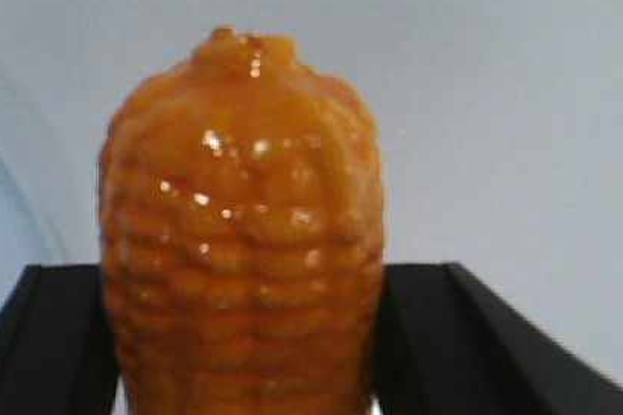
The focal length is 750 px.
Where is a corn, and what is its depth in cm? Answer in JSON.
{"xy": [243, 198], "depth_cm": 9.2}
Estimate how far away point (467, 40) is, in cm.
21.0
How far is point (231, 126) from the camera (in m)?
0.093
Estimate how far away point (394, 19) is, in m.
0.211
